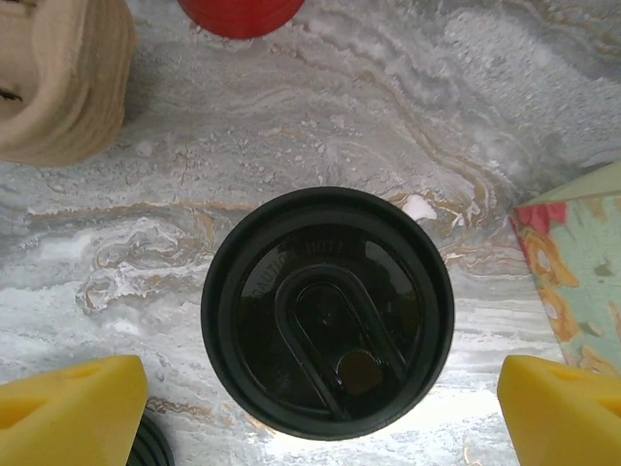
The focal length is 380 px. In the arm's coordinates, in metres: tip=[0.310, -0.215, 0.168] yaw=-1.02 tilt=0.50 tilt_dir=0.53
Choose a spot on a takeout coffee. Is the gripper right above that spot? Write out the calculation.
Takeout coffee: pixel (328, 312)
Spot straight below the gripper: (319, 347)
Gap right in the picture ≈ 0.003 m
Gap up in the picture ≈ 0.010 m
Picture right, in the arm's axes = (cos(yaw), sin(yaw)) = (cos(-1.02), sin(-1.02)) = (0.523, -0.852)
Picture up, in the arm's axes = (-sin(yaw), cos(yaw)) = (0.852, 0.523)
Move = gap right · picture right + gap up · picture up = 0.003 · (0.523, -0.852) + 0.010 · (0.852, 0.523) = (0.010, 0.003) m
Goal = tip + move = (0.310, -0.215) + (0.010, 0.003) = (0.320, -0.212) m
Length of the move = √(0.010² + 0.003²) = 0.010 m
Lined up (within 0.02 m)? 0.010 < 0.02, so yes
